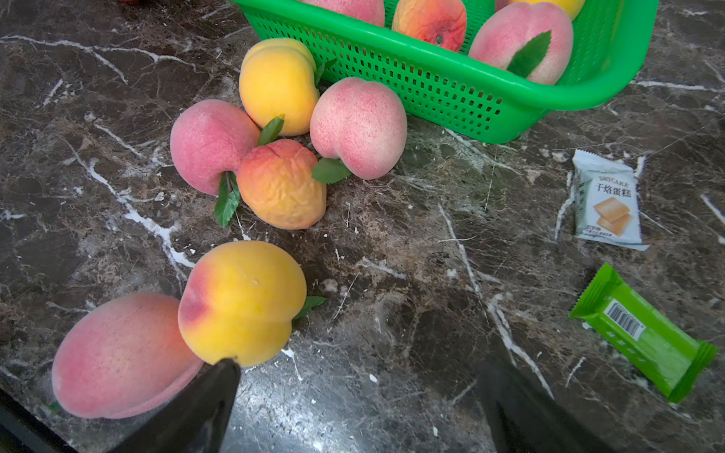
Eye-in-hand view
Can you see the pink peach? Answer yes or no.
Yes
Point to the white snack packet. Answer "N/A" if you can't see it.
(x=606, y=200)
